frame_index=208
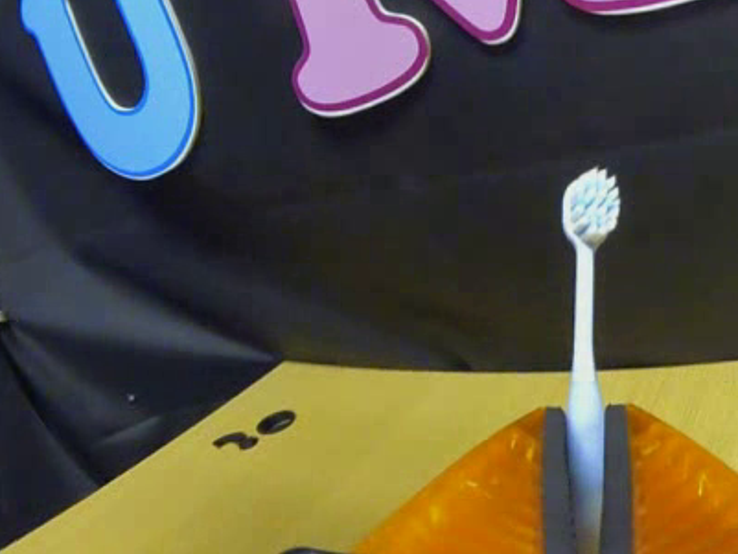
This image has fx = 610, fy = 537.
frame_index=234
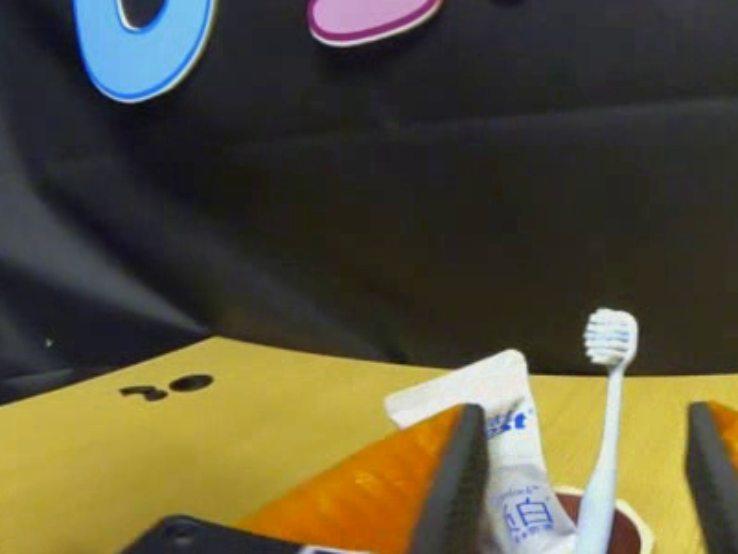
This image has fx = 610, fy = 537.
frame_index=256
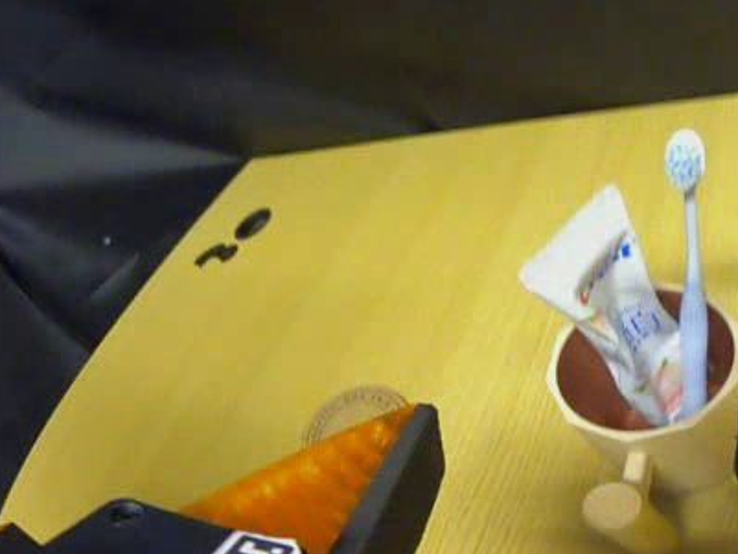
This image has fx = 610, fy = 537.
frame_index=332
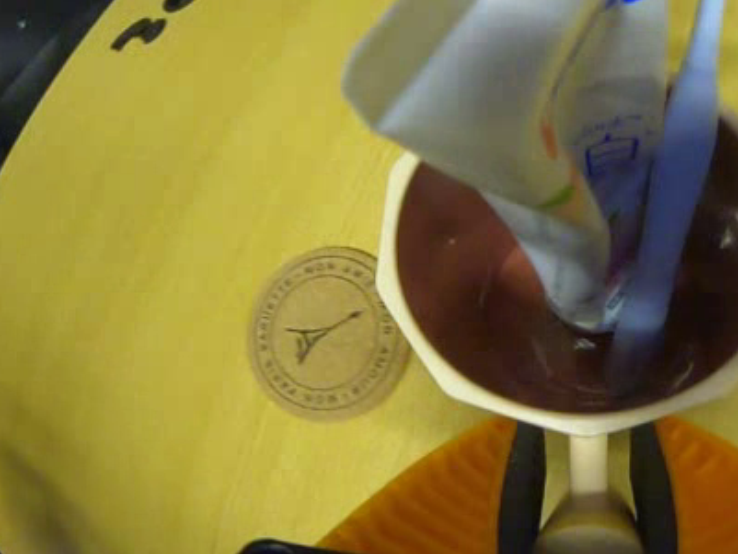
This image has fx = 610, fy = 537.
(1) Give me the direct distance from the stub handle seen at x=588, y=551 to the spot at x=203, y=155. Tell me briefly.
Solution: Roughly 343 mm in a straight line.
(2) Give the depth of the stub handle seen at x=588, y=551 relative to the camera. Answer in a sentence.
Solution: The stub handle seen at x=588, y=551 sits about 96 mm away.
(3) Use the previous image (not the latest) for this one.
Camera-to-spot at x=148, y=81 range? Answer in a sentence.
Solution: That's 648 mm.
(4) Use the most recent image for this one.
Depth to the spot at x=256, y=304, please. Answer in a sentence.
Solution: The camera is 310 mm from the spot at x=256, y=304.
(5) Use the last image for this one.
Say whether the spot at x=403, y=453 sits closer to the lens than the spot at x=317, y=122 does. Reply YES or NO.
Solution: YES
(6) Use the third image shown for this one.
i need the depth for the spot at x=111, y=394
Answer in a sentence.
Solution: It's roughly 601 mm from the lens.
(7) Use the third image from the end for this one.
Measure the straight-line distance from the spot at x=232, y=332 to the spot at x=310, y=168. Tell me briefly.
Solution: Looks like 350 mm.
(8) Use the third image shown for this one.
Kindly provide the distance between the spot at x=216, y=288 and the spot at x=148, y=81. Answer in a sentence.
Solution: It comes to 281 mm.
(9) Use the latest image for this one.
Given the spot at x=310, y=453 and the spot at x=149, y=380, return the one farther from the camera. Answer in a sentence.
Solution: That would be the spot at x=149, y=380.
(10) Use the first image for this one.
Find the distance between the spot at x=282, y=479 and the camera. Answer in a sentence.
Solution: The camera is 583 mm from the spot at x=282, y=479.
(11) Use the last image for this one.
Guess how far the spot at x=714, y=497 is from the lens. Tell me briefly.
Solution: Roughly 95 mm from the viewpoint.
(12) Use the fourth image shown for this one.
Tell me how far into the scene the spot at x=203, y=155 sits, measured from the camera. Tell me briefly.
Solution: 372 mm from the camera.
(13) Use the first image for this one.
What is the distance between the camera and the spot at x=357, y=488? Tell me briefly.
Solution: 518 mm from the camera.
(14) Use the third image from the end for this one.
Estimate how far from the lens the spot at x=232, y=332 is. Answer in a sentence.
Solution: I'd estimate 774 mm.
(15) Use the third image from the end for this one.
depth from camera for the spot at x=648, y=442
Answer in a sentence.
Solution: It's roughly 346 mm from the lens.
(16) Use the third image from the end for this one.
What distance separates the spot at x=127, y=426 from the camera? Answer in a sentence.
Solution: The depth is 550 mm.
